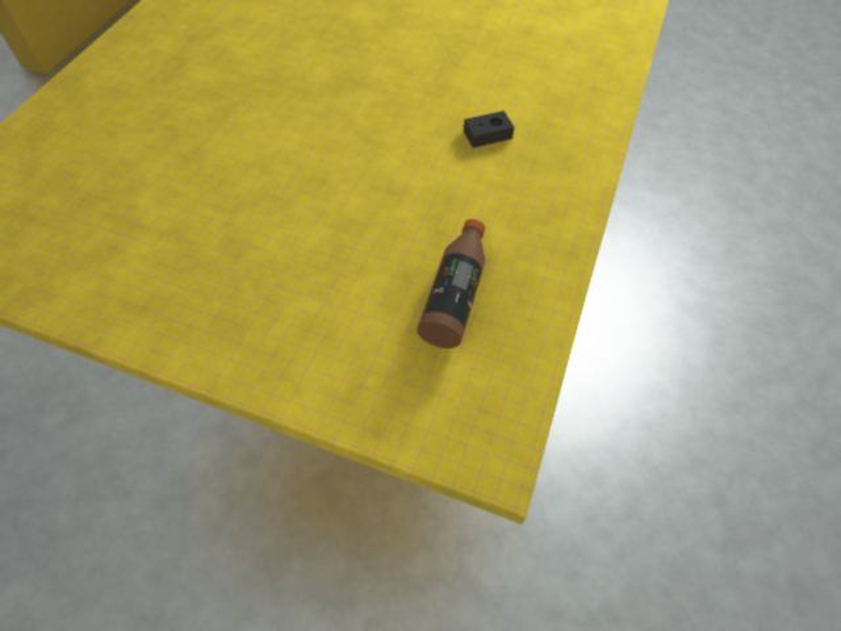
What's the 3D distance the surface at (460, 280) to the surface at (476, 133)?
30.9 cm
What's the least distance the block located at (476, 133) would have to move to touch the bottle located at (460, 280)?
18.5 cm
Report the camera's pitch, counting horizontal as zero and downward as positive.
58 degrees
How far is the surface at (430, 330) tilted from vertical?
0 degrees
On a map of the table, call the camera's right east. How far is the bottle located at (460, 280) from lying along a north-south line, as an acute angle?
15 degrees
